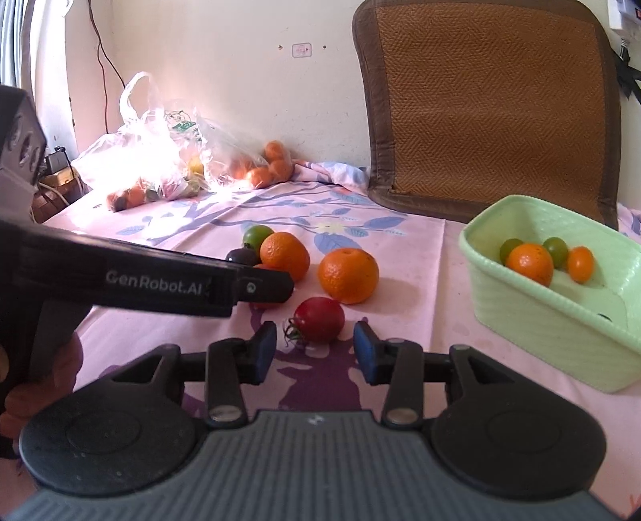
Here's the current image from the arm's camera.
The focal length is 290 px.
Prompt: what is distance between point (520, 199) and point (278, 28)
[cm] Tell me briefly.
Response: Somewhere around 42.5 centimeters.

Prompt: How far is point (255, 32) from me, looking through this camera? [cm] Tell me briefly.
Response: Somewhere near 39.1 centimeters.

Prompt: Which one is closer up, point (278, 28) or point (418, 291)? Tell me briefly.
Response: Should be point (418, 291).

